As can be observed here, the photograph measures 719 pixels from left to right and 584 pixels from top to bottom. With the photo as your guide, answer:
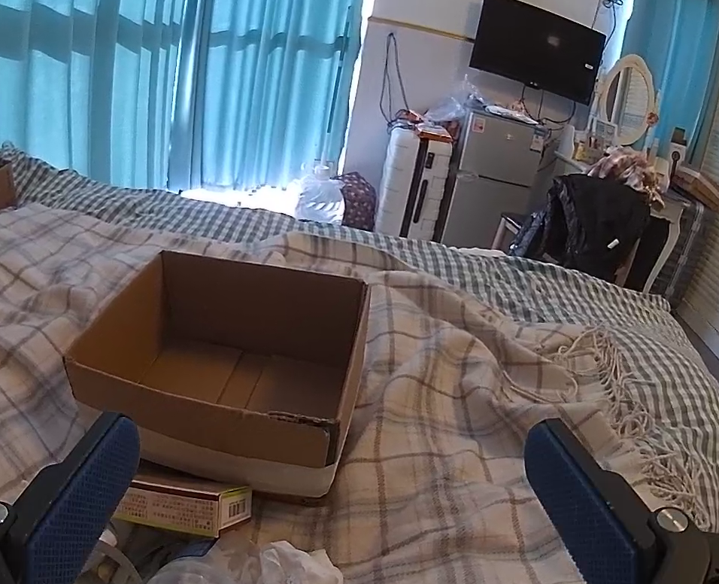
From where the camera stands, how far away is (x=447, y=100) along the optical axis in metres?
2.15

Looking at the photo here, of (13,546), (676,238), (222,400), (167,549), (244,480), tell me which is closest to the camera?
(13,546)

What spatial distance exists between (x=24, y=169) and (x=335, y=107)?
193.2 centimetres

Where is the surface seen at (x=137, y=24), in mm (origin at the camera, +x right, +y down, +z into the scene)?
(-900, -1100, 1514)

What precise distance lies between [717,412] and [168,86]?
2.44m

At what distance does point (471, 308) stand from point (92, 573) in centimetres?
50.0

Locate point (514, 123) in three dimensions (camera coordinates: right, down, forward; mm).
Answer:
(744, -793, 2024)

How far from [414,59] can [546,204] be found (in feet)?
3.89

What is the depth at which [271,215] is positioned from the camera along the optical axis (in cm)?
79.2

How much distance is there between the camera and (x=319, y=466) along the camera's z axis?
0.32 meters

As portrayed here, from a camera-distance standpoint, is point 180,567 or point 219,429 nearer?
point 180,567

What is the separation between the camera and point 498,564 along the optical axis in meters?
0.26

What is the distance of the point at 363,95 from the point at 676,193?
74.23 inches

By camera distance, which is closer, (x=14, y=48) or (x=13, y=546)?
(x=13, y=546)

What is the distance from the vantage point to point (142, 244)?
63.2 centimetres

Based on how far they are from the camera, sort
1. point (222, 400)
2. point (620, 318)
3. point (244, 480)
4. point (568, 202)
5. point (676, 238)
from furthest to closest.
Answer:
point (676, 238) > point (568, 202) > point (620, 318) > point (222, 400) > point (244, 480)

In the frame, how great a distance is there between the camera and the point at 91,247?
0.59m

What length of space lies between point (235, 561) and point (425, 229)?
2065mm

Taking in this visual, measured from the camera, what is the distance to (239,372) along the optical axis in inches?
18.58

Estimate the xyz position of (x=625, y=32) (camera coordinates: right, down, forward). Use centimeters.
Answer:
(152.9, -144.3, 200.6)

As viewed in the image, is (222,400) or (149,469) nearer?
(149,469)

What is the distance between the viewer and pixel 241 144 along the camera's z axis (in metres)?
2.50

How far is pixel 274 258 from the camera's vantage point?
0.61 m
